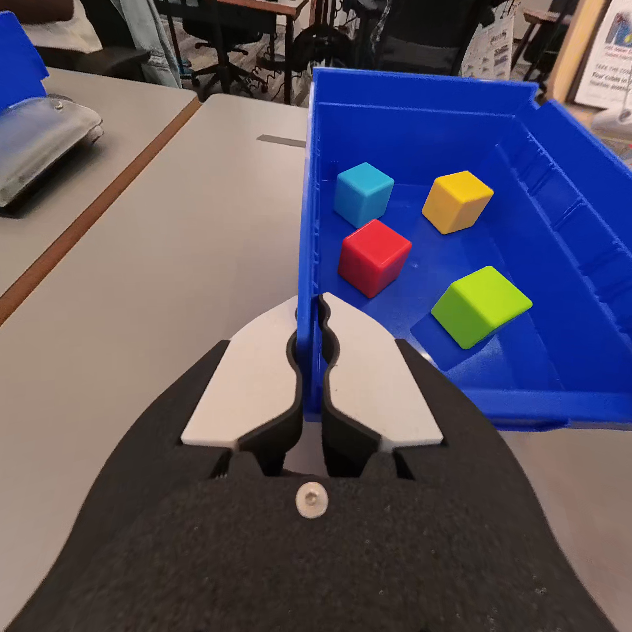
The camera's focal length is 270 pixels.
Depth reading at the blue bin @ (420, 92)? Tell me briefly. The camera is 25.4cm from the blue bin @ (420, 92).
which is deeper the spot at pixel (483, 200) or the spot at pixel (494, 65)
Tell me briefly. I think the spot at pixel (494, 65).
What's the depth of the spot at pixel (433, 95) in this frame? Tell me briefly. The camera is 25.5cm from the spot at pixel (433, 95).
How far into the scene is the spot at pixel (160, 265), counting from the camera? Tell me briefly. Looks like 26.0cm.
How far off is the spot at pixel (232, 250) from whoever took this picture? Tell me briefly. It's about 28.3cm away.
